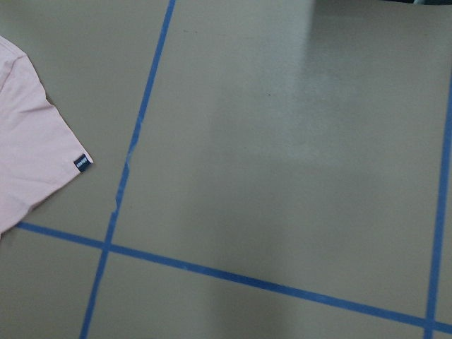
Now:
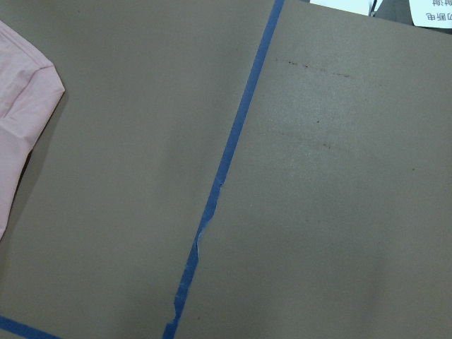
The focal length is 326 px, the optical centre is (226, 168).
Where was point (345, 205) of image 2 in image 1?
[224, 125]
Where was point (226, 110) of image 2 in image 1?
[143, 70]
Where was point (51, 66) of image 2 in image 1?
[25, 55]
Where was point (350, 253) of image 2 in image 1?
[227, 156]
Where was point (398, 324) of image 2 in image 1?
[259, 197]
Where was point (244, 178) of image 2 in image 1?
[157, 115]
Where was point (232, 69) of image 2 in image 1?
[145, 41]
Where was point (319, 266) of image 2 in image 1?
[207, 166]
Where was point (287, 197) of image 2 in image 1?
[185, 124]
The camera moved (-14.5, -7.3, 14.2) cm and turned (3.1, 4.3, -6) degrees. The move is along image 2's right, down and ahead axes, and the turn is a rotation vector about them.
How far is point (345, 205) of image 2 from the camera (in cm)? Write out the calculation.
Match in image 1: (224, 125)
Lens distortion: small
Without the rotation = (224, 125) rotated by (-3.1, -4.3, 6) degrees = (203, 141)
Shift in x = 203 - 345 = -142 px
Pixels from centre = 203 - 226 = -23 px
Depth = (focal length × move right - pixels from centre × move ahead) / shift = (326 × (-14.5) - (-23) × 14.2) / (-142) = (-4727 - (-326.6)) / (-142) = -4400.4 / (-142) = 31.0 cm
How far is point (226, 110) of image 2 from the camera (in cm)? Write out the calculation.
Match in image 1: (143, 70)
Lens distortion: small
Without the rotation = (143, 70) rotated by (-3.1, -4.3, 6) degrees = (128, 78)
Shift in x = 128 - 226 = -98 px
Pixels from centre = 128 - 226 = -98 px
Depth = (focal length × move right - pixels from centre × move ahead) / shift = (326 × (-14.5) - (-98) × 14.2) / (-98) = (-4727 - (-1391.6)) / (-98) = -3335.4 / (-98) = 34.0 cm
